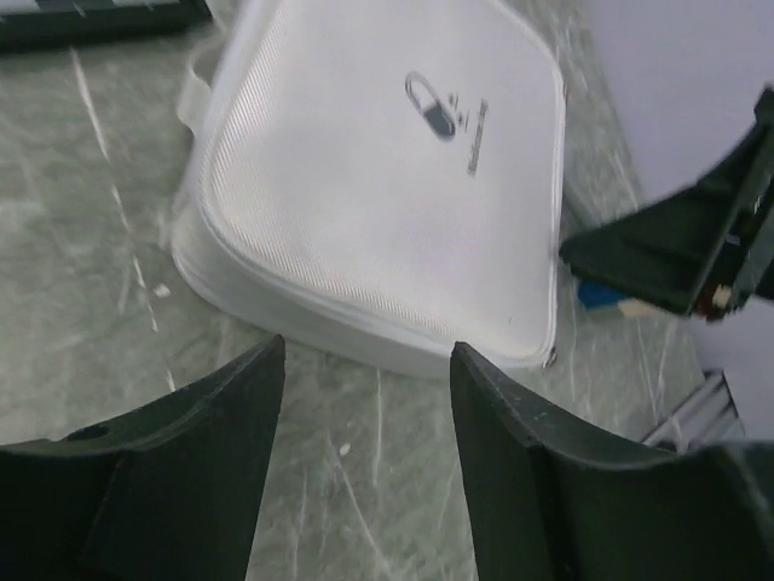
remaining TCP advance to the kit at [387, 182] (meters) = 0.11
